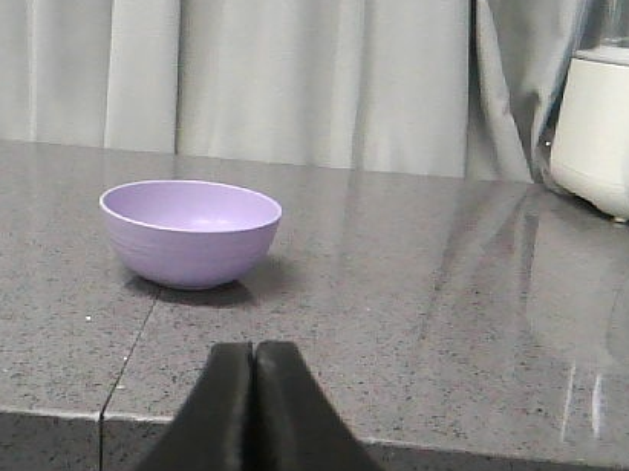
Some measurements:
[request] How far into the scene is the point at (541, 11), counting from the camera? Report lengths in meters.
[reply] 1.000 meters.
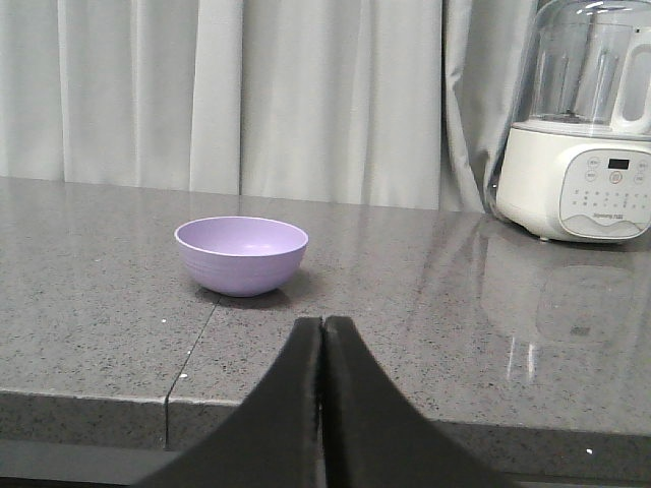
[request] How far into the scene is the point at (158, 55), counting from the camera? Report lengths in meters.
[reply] 0.903 meters.
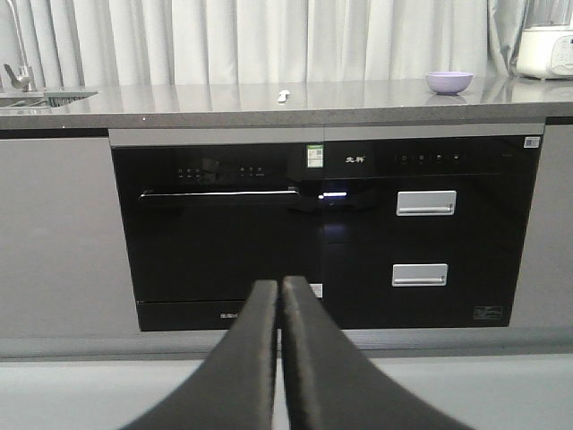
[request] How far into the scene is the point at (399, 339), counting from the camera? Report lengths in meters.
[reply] 1.467 meters.
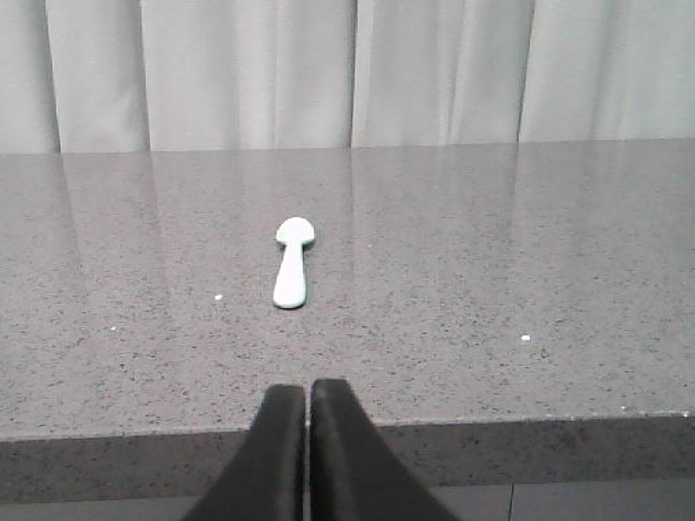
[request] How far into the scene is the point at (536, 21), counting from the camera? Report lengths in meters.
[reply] 0.905 meters.
